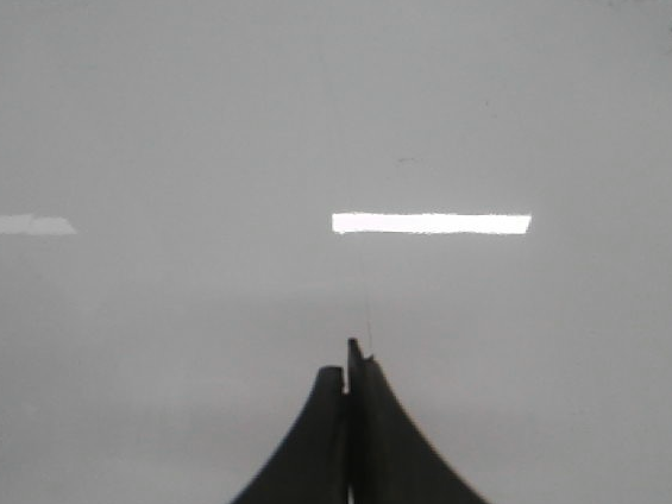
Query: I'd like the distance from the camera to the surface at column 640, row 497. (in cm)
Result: 30.6
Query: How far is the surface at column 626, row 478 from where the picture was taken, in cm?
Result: 30.6
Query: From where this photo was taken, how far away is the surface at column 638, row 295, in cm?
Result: 30.4
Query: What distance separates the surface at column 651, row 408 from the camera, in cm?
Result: 30.2
